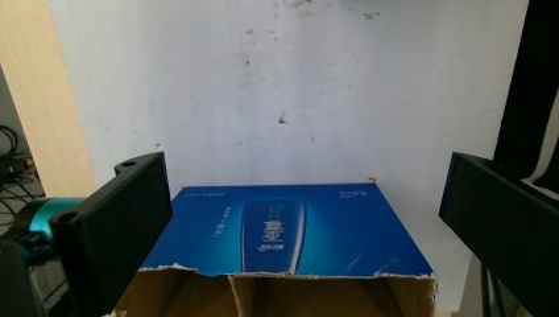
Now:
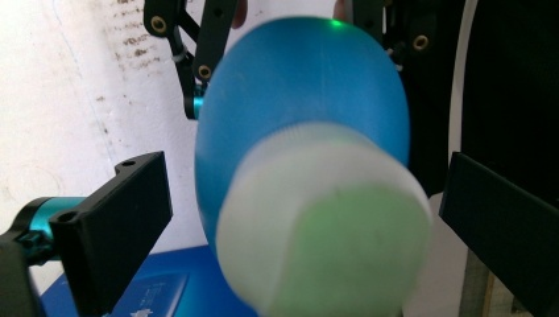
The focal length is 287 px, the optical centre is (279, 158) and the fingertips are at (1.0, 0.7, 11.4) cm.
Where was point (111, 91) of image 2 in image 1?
[261, 26]
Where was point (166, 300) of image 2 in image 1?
[293, 217]
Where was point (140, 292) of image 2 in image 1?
[265, 209]
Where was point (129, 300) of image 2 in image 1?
[257, 213]
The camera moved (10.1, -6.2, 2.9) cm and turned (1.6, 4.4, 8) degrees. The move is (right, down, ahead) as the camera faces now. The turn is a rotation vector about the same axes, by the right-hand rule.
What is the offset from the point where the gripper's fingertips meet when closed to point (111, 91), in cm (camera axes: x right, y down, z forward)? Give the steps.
In image 1: (261, 26)
Lens distortion: small
Without the rotation = (261, 26) rotated by (-1.6, -4.4, -8) degrees = (221, 40)
Disparity in x = 221 - 111 = 110 px
Pixels from centre = 221 - 279 = -58 px
Depth = (focal length * move right - pixels from centre * move ahead) / disparity = (287 * 10.1 - (-58) * 2.9) / 110 = (2898.7 - (-168.2)) / 110 = 3066.9 / 110 = 27.9 cm
Right of the camera ~ -16.5 cm
Down from the camera ~ -6.5 cm
Offset = (right, down, depth) - fingertips = (-16.5, -6.5, 27.9) - (1.0, 0.7, 11.4) = (-17.5, -7.2, 16.5) cm
Is that point where the fingertips would close? no
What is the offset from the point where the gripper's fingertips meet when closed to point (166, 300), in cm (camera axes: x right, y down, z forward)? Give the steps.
In image 1: (293, 217)
Lens distortion: small
Without the rotation = (293, 217) rotated by (-1.6, -4.4, -8) degrees = (280, 224)
Disparity in x = 280 - 166 = 114 px
Pixels from centre = 280 - 279 = 1 px
Depth = (focal length * move right - pixels from centre * move ahead) / disparity = (287 * 10.1 - 1 * 2.9) / 114 = (2898.7 - 2.9) / 114 = 2895.8 / 114 = 25.4 cm
Right of the camera ~ -10.1 cm
Down from the camera ~ 12.7 cm
Offset = (right, down, depth) - fingertips = (-10.1, 12.7, 25.4) - (1.0, 0.7, 11.4) = (-11.1, 12.0, 14.0) cm
Is that point where the fingertips would close? no
